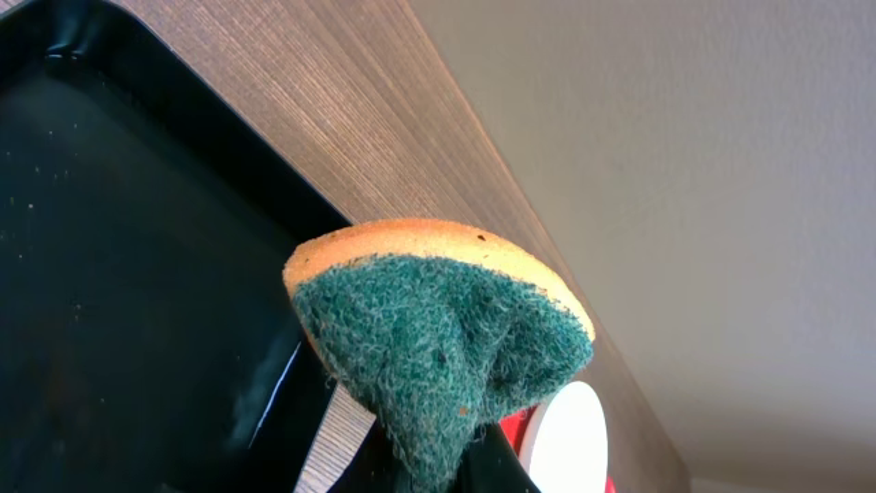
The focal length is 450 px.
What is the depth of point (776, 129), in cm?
37.7
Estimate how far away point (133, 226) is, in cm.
19.9
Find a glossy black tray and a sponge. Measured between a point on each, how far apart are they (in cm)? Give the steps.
Glossy black tray: pixel (166, 384), depth ≈ 20.1 cm
Sponge: pixel (448, 343), depth ≈ 7.1 cm
Difference in the image plane ≈ 13.4 cm
Depth difference = 20.1 − 7.1 = 13.0 cm
Straight-line distance = √(difference in the image plane² + depth difference²) = √(13.4² + 13.0²) = 18.7 cm
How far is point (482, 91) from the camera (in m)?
0.441
